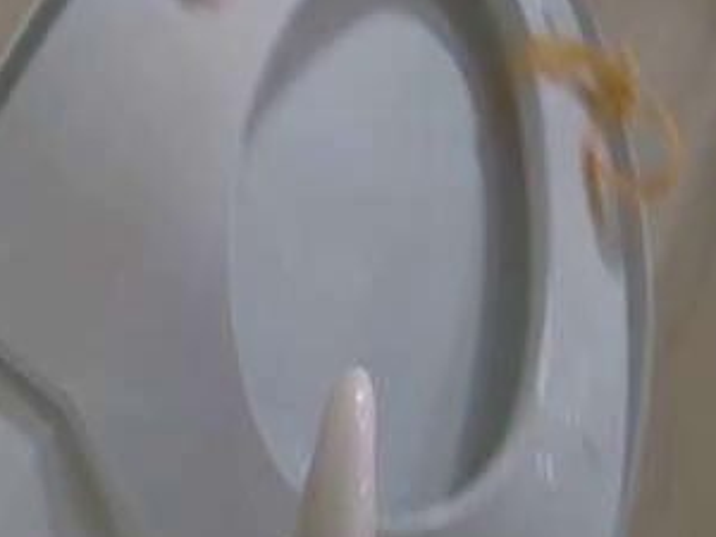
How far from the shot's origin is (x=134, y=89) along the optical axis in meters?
0.339

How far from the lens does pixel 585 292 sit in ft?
1.638

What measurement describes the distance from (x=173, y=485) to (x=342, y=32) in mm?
247

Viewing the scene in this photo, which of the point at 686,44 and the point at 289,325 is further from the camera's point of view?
the point at 686,44

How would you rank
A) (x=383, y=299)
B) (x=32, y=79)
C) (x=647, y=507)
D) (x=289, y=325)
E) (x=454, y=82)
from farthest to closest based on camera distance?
(x=647, y=507), (x=454, y=82), (x=383, y=299), (x=289, y=325), (x=32, y=79)

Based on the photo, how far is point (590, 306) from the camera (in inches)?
19.67

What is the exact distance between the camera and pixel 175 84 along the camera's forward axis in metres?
0.349

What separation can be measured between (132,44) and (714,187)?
2.836 ft

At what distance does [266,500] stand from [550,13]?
0.331 metres

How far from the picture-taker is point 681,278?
0.972 meters

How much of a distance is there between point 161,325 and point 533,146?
282mm

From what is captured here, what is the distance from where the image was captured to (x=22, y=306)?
1.075 feet

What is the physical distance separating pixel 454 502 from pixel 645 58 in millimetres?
746

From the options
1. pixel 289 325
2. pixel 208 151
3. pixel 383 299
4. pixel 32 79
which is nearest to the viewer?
pixel 32 79

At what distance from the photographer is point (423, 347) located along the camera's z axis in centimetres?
49.8

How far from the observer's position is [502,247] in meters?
0.526

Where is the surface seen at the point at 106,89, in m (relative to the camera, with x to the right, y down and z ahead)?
(-0.110, -0.058, 0.333)

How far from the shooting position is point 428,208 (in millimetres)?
518

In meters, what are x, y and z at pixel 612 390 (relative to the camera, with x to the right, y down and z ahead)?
(0.156, 0.057, 0.489)

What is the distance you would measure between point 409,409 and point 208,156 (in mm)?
195

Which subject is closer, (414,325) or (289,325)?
(289,325)

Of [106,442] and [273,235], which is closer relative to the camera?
[106,442]

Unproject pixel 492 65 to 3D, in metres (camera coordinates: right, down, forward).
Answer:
(0.091, -0.104, 0.550)
